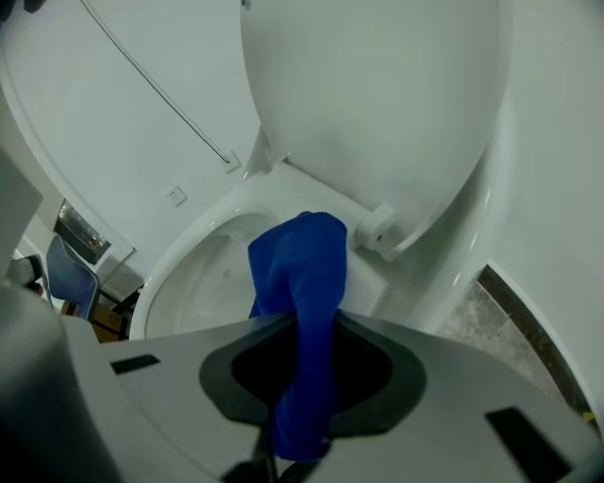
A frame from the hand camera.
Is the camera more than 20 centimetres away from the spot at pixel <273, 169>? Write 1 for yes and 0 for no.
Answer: 1
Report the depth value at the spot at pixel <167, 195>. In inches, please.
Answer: 29.5 inches
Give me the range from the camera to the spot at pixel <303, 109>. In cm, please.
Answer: 16.1 centimetres
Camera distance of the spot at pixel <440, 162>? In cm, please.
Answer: 6.3 centimetres
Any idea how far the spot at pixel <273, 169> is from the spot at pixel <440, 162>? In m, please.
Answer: 0.282 metres
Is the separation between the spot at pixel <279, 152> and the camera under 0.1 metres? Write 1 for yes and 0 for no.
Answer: 0
